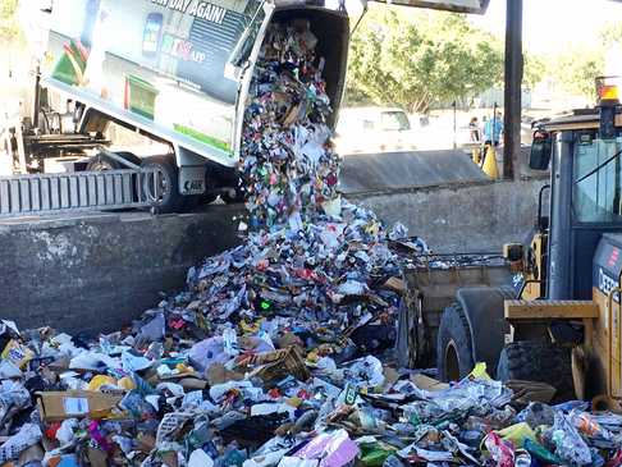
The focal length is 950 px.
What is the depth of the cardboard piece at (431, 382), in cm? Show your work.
Edge pixels: (410, 374), (447, 388)
Actual size ≈ 22.6 cm
Size in the image = √((447 - 410)² + (388 - 374)²) = 40 px
Depth = focal length × actual size / size in the image = 950 × 22.6 / 40 = 536.8 cm
